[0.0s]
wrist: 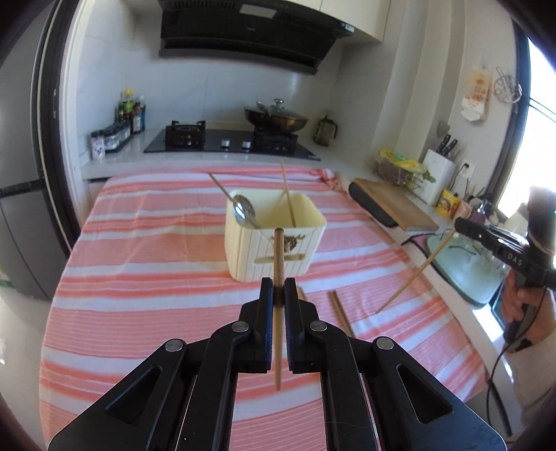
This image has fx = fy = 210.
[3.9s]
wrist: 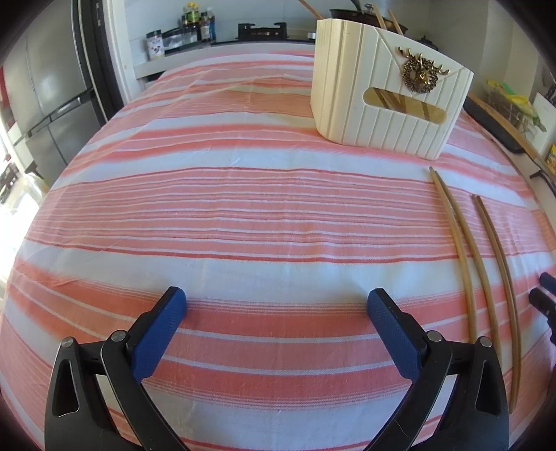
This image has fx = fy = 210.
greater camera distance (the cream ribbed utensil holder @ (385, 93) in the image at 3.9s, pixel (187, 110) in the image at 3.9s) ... Pixel (187, 110) in the image at 3.9s.
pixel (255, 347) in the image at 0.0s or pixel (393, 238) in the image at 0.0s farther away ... Pixel (393, 238) in the image at 0.0s.
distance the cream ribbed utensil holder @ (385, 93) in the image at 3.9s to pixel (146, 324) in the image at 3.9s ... 229 mm.
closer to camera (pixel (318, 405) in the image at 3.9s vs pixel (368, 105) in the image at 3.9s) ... Pixel (318, 405) in the image at 3.9s.
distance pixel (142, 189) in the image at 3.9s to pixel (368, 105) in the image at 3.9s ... 211 mm.
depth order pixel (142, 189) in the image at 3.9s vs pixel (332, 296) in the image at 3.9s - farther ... Pixel (142, 189) in the image at 3.9s.
